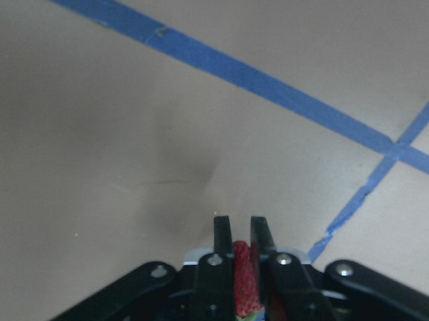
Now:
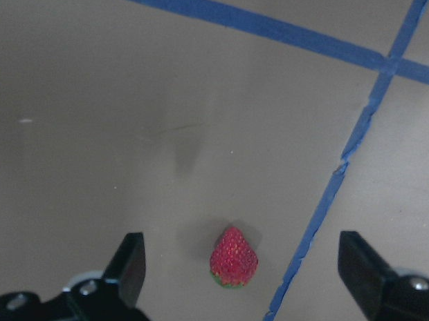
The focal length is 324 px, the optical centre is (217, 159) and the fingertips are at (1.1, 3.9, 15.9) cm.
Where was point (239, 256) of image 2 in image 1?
out of view
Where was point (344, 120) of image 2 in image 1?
[339, 197]
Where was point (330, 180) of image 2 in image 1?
[310, 250]
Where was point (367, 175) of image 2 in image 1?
[346, 250]
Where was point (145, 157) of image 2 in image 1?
[116, 209]
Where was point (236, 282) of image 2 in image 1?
out of view
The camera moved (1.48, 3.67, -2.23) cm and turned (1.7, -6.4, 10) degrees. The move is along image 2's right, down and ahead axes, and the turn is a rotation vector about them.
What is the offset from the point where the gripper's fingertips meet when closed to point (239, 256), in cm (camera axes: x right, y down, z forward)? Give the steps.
Match in image 1: out of view, so can't triangulate
Estimated depth ~ 20.9 cm
Right of the camera = (x - centre x) * depth / focal length = (239 - 217) * 20.9 / 324 = 1.4 cm
Down from the camera = (y - centre y) * depth / focal length = (256 - 159) * 20.9 / 324 = 6.3 cm
Offset = (right, down, depth) - fingertips = (1.4, 6.3, 20.9) - (1.1, 3.9, 15.9) = (0.3, 2.4, 5.0) cm
Between the fingers? no
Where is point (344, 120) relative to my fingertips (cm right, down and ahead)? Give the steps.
Match in image 1: (339, 197)
Lens distortion: small
Without the rotation = (339, 197) rotated by (-1.7, 6.4, -10) degrees = (389, 183)
Parallax in y = 183 - 120 = 63 px
Pixels from centre = 183 - 159 = 24 px
Depth = (focal length * move down - pixels from centre * move ahead) / parallax = (324 * 3.67 - 24 * (-2.23)) / 63 = (1189.08 - (-53.52)) / 63 = 1242.6 / 63 = 19.7 cm
Right of the camera = (x - centre x) * depth / focal length = (344 - 217) * 19.7 / 324 = 7.7 cm
Down from the camera = (y - centre y) * depth / focal length = (120 - 159) * 19.7 / 324 = -2.4 cm
Offset = (right, down, depth) - fingertips = (7.7, -2.4, 19.7) - (1.1, 3.9, 15.9) = (6.6, -6.3, 3.8) cm
Between the fingers? no
